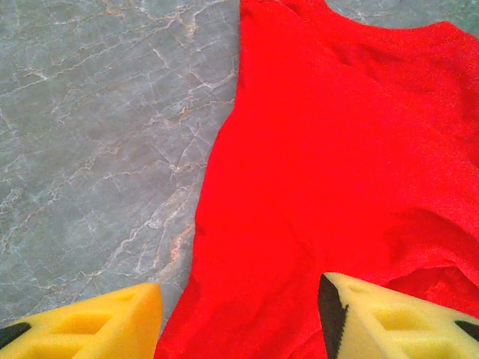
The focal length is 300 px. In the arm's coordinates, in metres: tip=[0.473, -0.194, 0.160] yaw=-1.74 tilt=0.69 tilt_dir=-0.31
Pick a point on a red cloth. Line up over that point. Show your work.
Red cloth: pixel (343, 170)
Going straight down, the gripper lands at: (222, 266)
Error right in the image: about 0.100 m
Error up in the image: about 0.074 m
Image right, in the arm's axes = (cos(yaw), sin(yaw)) = (cos(-1.74), sin(-1.74)) = (-0.168, -0.986)
Image up, in the arm's axes = (-sin(yaw), cos(yaw)) = (0.986, -0.168)
Move = error right * image right + error up * image up = 0.100 * (-0.168, -0.986) + 0.074 * (0.986, -0.168) = (0.056, -0.111) m
New position = tip + move = (0.473, -0.194) + (0.056, -0.111) = (0.529, -0.305) m
Distance to move = sqrt(0.056^2 + (-0.111)^2) = 0.124 m
Lined up before the move (within 0.02 m)? 0.124 >= 0.02, so no
